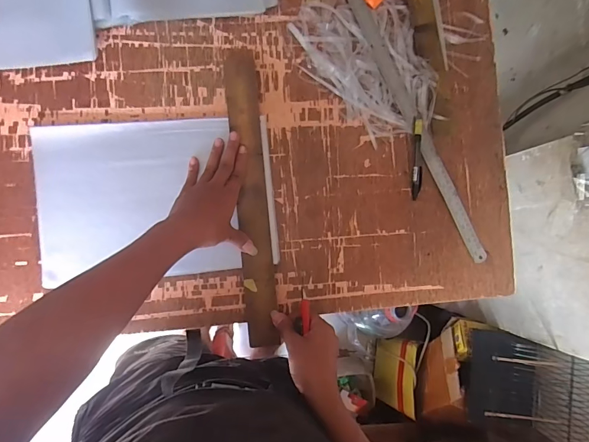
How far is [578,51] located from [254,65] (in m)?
0.890

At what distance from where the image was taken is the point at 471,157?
625 mm

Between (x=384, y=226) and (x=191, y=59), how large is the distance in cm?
40.5

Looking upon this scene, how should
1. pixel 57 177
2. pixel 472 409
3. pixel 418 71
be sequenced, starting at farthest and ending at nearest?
pixel 472 409 → pixel 418 71 → pixel 57 177

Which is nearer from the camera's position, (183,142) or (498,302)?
(183,142)

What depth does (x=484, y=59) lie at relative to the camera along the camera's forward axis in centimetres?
63.6

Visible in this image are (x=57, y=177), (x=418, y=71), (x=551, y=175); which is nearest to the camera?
(x=57, y=177)

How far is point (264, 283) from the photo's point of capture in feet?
1.830

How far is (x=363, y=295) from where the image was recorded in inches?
23.18

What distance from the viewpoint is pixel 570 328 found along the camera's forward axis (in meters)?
0.742

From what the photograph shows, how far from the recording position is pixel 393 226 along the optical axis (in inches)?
23.56

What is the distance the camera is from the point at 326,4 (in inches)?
23.05

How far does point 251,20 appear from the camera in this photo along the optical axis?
58.4 centimetres

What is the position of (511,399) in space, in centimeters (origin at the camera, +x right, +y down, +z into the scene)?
(47.1, 38.7, 79.6)

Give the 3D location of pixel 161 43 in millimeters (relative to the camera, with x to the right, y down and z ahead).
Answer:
(-205, -274, 564)

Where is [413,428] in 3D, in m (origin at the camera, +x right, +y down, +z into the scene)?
(0.374, 0.651, 1.147)

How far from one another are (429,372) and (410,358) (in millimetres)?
68

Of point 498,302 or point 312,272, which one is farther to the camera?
point 498,302

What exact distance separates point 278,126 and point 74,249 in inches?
13.81

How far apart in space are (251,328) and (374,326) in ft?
2.319

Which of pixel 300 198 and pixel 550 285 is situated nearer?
pixel 300 198

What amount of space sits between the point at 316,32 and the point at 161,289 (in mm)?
469

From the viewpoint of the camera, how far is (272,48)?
0.588 m
